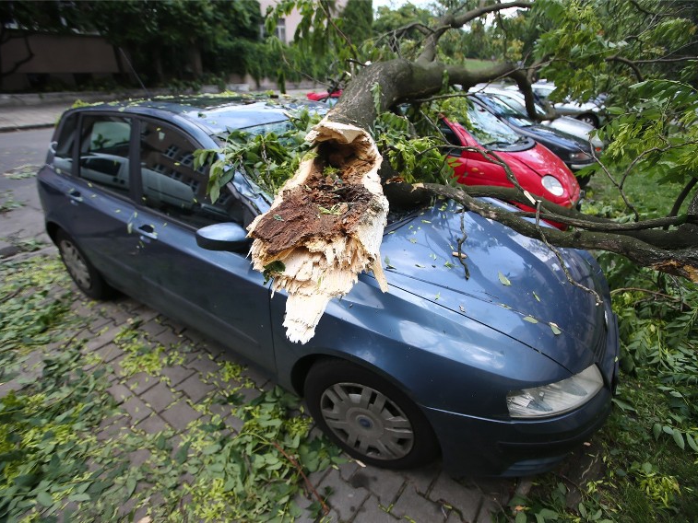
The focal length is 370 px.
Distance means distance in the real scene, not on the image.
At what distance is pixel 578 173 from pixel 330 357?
2.00m

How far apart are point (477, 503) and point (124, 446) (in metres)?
2.02

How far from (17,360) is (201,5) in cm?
1721

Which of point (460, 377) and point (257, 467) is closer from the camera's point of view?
point (460, 377)

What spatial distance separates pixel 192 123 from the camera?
8.01ft

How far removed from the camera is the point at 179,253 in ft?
7.85

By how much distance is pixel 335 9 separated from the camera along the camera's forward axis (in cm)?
346

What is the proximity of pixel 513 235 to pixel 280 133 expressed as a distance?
5.58 ft

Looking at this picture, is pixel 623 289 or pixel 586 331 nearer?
pixel 586 331

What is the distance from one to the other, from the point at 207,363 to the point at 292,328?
5.89ft

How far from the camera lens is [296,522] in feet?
6.05

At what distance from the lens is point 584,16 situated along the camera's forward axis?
9.28 feet

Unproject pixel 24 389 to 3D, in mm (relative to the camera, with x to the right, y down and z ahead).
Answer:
(-2263, 891, 2644)

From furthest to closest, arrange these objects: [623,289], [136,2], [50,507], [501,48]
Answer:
[136,2]
[501,48]
[623,289]
[50,507]

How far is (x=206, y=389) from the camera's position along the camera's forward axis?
2.60 metres

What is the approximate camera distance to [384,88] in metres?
2.67

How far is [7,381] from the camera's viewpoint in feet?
8.89

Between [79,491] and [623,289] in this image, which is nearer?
[79,491]

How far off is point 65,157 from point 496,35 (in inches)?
190

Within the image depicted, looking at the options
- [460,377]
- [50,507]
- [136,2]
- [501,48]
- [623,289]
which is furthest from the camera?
[136,2]

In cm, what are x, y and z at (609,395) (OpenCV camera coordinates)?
(128, 66, 183)

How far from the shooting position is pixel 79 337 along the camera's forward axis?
3.11 m

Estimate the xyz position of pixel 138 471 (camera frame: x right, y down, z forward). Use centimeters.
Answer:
(-117, 117, 210)
